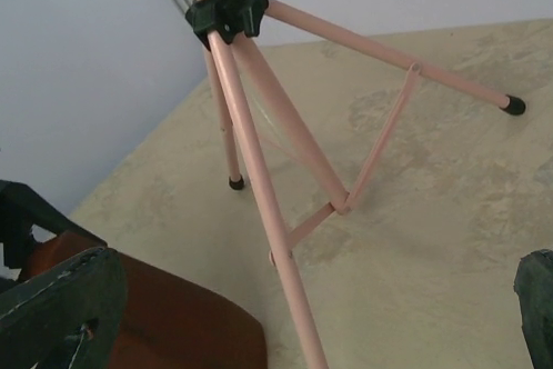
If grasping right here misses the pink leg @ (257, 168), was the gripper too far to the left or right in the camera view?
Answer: right
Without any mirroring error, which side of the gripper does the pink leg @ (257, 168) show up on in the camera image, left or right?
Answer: left
